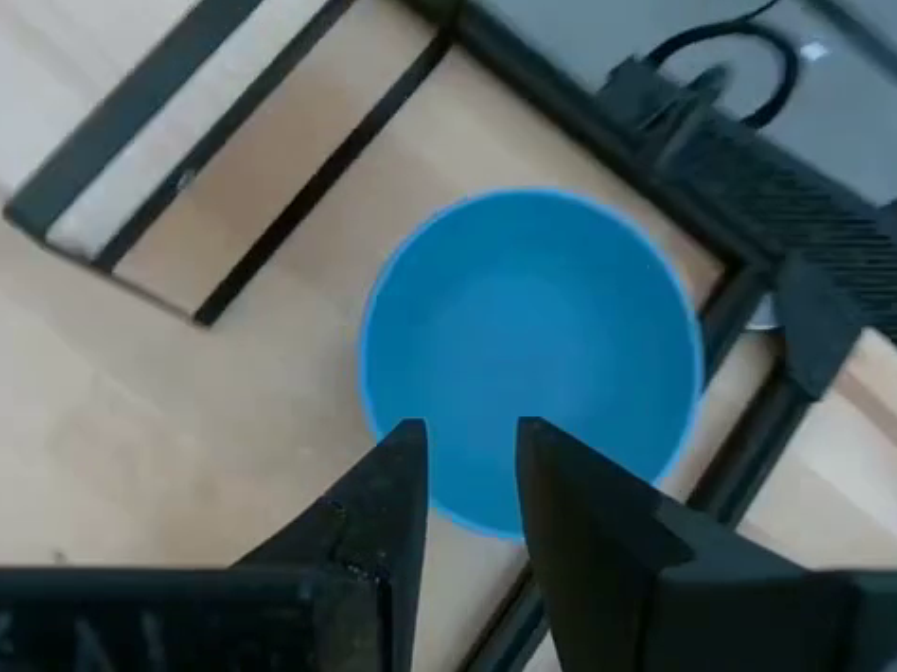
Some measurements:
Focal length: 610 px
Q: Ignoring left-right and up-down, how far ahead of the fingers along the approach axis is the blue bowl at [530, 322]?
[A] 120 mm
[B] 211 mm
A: [B] 211 mm
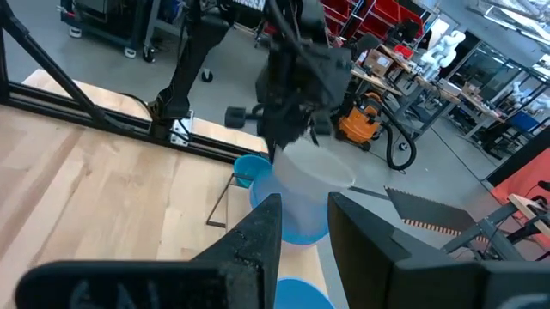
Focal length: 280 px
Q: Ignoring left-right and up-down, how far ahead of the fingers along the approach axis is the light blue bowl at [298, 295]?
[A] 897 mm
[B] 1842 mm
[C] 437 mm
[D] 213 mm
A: [D] 213 mm
